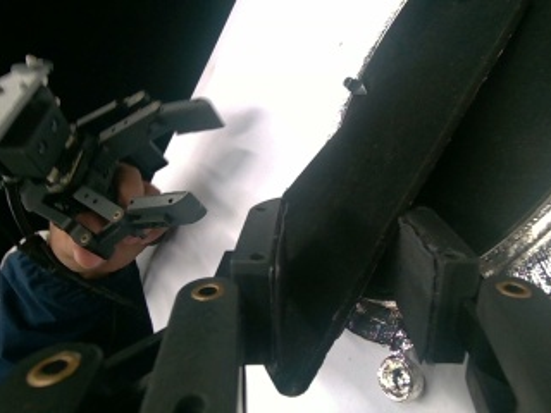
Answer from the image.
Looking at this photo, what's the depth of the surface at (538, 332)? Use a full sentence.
The distance between the camera and the surface at (538, 332) comes out to 51 millimetres.
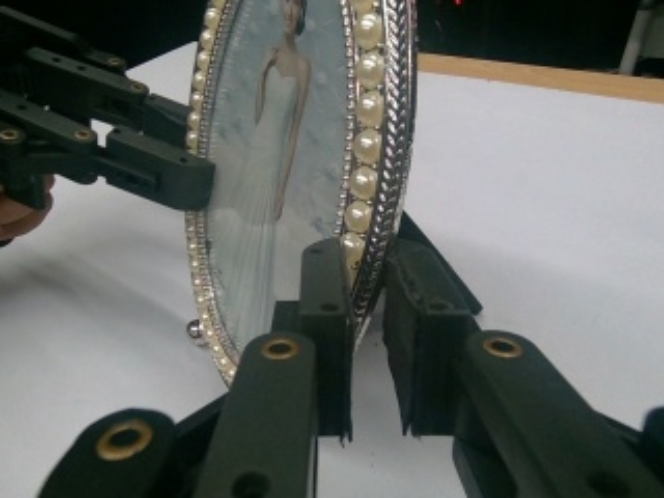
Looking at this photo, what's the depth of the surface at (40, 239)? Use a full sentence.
The distance between the camera and the surface at (40, 239) comes out to 284 millimetres.
